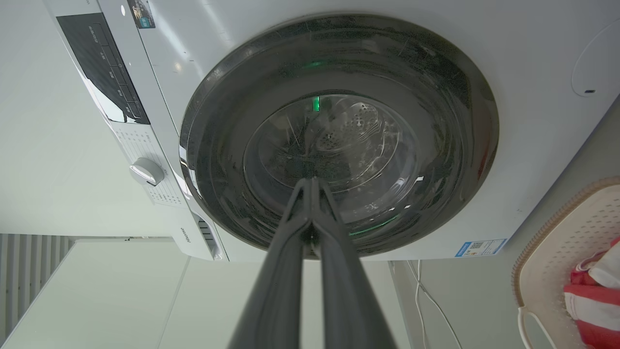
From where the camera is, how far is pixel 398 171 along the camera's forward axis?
0.428m

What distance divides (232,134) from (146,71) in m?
0.160

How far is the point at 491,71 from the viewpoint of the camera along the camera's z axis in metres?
0.314

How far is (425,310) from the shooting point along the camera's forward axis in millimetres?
1075

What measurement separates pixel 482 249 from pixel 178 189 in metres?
0.727

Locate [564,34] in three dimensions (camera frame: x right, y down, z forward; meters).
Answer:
(0.329, -0.177, 0.285)

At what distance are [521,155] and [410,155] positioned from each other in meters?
0.205

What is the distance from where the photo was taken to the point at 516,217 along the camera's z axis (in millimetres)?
517

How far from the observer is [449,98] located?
0.307 meters

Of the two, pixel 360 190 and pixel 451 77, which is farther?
pixel 360 190

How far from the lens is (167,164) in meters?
0.450

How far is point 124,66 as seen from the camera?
13.77 inches

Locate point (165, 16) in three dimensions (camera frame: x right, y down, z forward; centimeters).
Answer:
(-18.2, -19.9, 29.7)

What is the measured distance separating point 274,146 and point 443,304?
95.9cm

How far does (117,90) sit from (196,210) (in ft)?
0.859

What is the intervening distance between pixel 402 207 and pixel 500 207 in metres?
0.225

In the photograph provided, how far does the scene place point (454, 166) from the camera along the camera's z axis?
37.0 cm

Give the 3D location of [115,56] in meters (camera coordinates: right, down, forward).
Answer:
(-0.286, -0.172, 0.344)

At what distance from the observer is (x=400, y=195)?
45.1 centimetres

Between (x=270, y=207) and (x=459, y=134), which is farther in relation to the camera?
(x=270, y=207)
